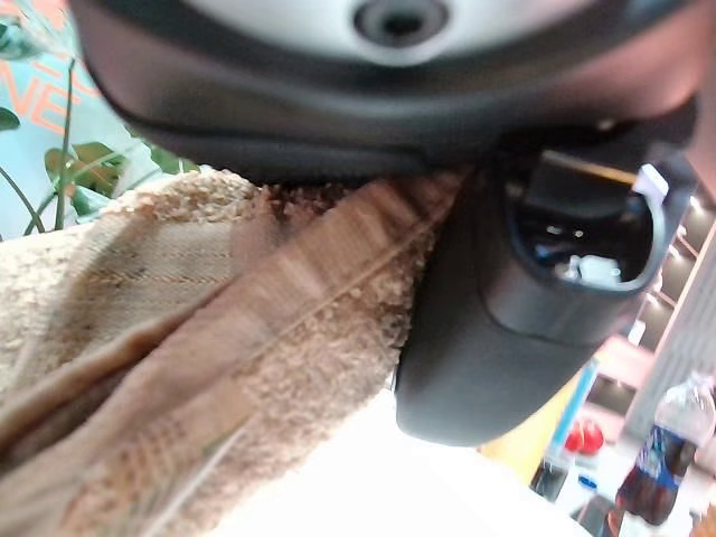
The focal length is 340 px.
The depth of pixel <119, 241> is 96 millimetres.
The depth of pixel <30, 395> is 66 millimetres.
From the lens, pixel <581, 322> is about 55 millimetres away.
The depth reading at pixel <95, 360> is 70 millimetres.
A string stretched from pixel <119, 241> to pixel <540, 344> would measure 110 millimetres.
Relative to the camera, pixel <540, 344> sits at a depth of 60 millimetres.
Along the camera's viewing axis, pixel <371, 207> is 69 millimetres out.
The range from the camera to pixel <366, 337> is 74 millimetres.
